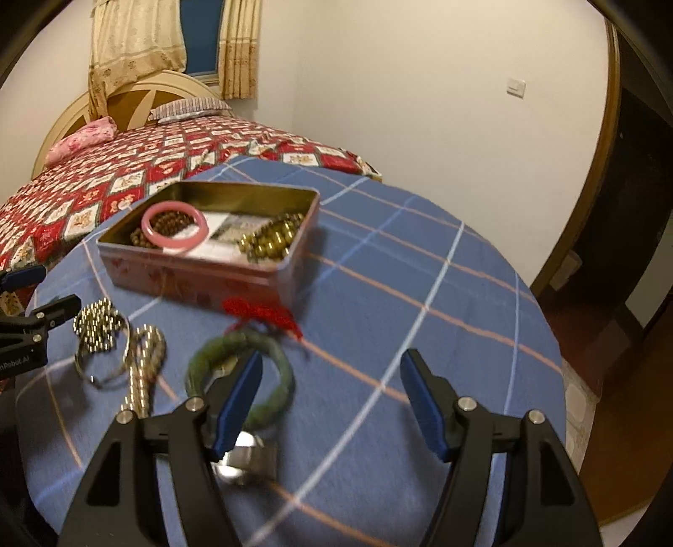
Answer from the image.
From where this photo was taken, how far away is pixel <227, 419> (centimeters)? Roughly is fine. approximately 7 cm
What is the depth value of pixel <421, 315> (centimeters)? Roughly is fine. approximately 21 cm
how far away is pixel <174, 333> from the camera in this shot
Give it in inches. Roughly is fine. approximately 7 in
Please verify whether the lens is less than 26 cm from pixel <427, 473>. yep
